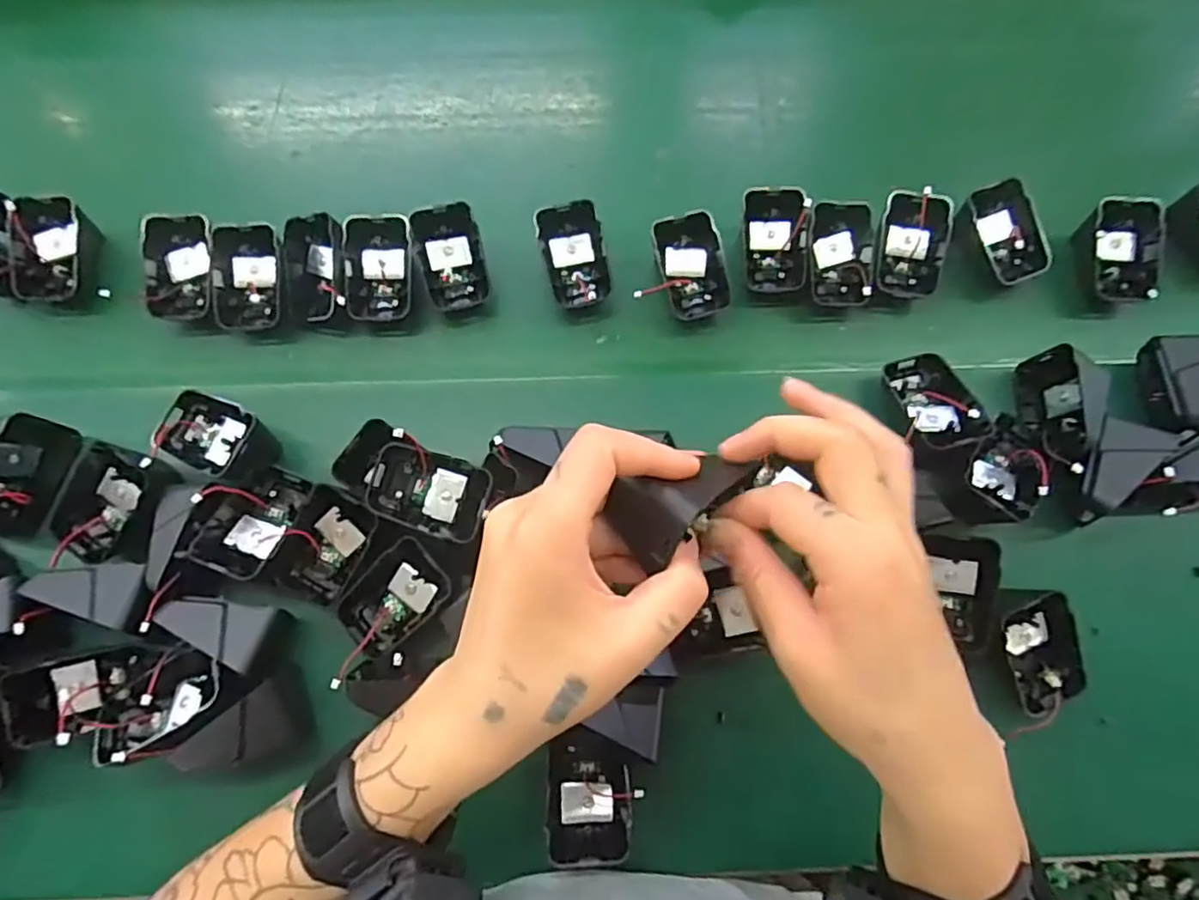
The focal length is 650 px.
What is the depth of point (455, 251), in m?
0.44
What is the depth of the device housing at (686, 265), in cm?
44.4
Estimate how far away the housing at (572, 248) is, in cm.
44.6
